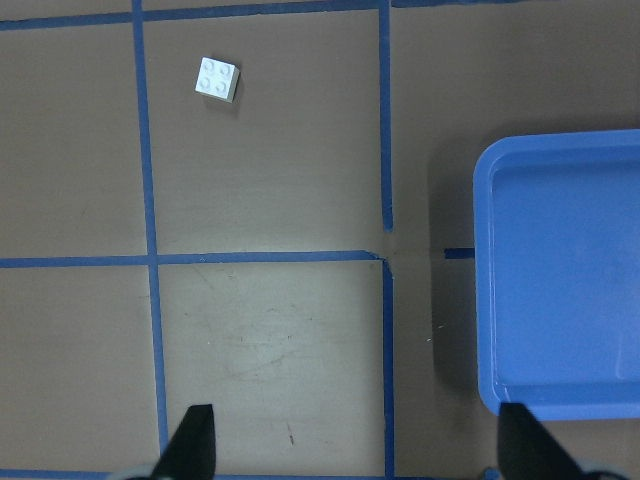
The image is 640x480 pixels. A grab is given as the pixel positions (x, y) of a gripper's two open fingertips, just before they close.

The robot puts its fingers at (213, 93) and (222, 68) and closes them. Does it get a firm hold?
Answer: No

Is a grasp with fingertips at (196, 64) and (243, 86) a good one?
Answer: Yes

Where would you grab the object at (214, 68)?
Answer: [[190, 73], [245, 88]]

